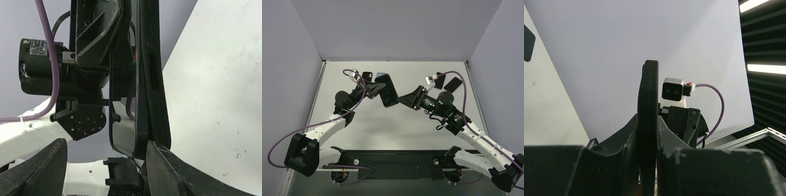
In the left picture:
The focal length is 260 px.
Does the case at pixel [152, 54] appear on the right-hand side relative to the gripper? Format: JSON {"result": true}
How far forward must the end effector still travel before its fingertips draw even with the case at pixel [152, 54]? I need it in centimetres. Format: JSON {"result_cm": 4.1}
